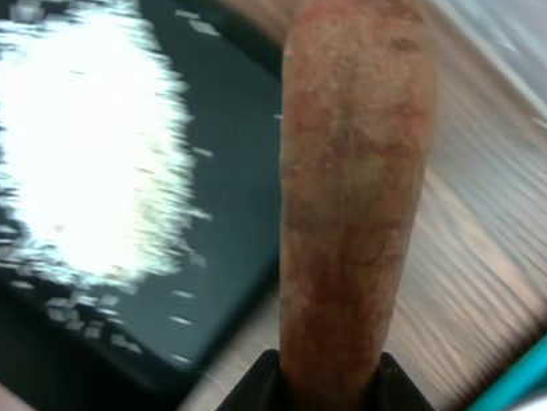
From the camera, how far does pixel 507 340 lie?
7.73 inches

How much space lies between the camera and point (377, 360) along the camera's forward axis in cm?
7.8

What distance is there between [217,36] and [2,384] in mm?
204

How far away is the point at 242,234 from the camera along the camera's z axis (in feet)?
0.695

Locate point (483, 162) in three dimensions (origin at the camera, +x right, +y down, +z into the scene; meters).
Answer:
(0.097, -0.020, 0.190)

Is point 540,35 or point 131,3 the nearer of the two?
point 540,35

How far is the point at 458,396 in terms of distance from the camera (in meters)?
0.204

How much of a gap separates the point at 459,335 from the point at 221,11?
189mm

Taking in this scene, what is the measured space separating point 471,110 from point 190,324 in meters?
0.170

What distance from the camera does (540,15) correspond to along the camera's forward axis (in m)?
0.178

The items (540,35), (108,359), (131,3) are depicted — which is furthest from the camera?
(108,359)

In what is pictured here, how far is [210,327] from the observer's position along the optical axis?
22.1cm

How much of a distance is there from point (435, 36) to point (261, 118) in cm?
8.7

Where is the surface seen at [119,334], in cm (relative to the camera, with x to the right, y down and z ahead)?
(-7.7, 6.6, 23.0)

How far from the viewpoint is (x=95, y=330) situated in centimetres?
23.3

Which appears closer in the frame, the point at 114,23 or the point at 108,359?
the point at 114,23

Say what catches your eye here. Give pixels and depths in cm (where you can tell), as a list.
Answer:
- black tray (233, 244): 21.3 cm
- orange carrot stick (347, 177)

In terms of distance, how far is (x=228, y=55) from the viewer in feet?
0.672
